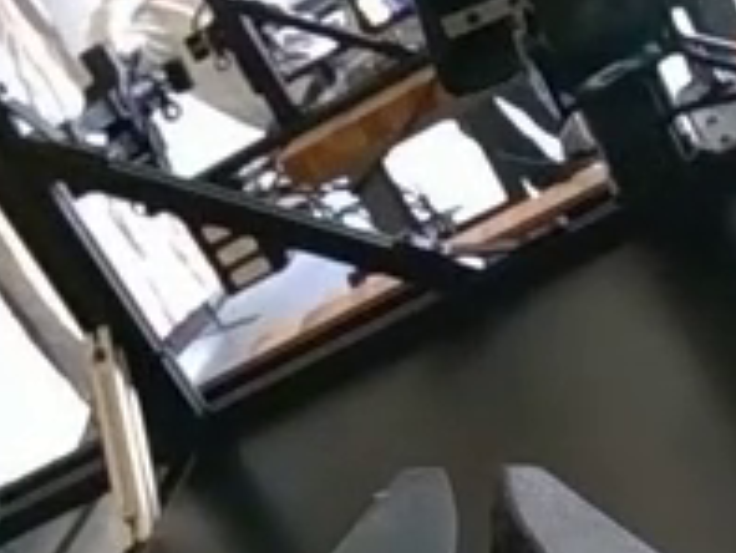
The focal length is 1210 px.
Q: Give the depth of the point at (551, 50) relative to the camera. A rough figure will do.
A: About 60 centimetres from the camera.
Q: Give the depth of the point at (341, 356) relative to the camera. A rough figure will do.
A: About 84 centimetres from the camera.
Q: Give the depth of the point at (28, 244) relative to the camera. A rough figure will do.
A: About 81 centimetres from the camera.
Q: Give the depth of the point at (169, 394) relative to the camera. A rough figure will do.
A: About 83 centimetres from the camera.
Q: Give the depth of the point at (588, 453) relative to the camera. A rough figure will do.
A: About 53 centimetres from the camera.
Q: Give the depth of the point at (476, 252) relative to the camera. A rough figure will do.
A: About 79 centimetres from the camera.
